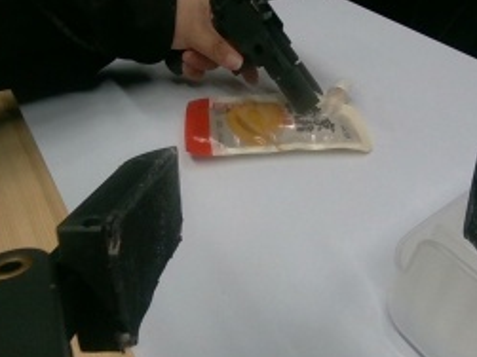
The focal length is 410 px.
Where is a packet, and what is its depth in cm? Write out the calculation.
Location: (248, 124)
Edge pixels: (184, 125), (359, 119)
Size in pixels = √((359 − 184)² + (125 − 119)²) = 175 px
Physical size ≈ 16.4 cm
Distance from the camera = focal length × physical size / size in pixels = 410 × 16.4 / 175 = 38.4 cm
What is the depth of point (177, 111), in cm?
40.4
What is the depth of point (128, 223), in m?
0.07
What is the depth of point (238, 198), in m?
0.32
